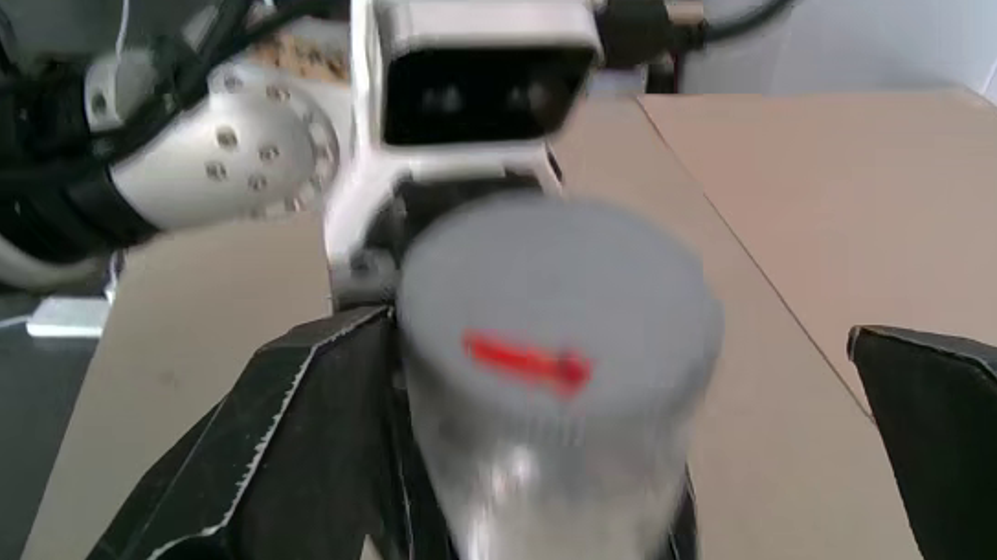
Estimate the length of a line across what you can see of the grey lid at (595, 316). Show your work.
Physical span: about 4.5 cm
Edge pixels: (399, 291), (721, 332)
Span in pixels = sqrt((721 - 399)^2 + (332 - 291)^2) = 325 px
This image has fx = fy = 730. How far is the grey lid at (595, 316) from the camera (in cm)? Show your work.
Distance = focal length * physical span / span in pixels = 730 * 4.5 / 325 = 10.1 cm
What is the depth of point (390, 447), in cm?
10.3
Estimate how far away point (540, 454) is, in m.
0.088
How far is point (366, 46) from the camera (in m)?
0.133
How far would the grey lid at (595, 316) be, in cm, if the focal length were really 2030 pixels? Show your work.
Distance = focal length * physical span / span in pixels = 2030 * 4.5 / 325 = 28.1 cm
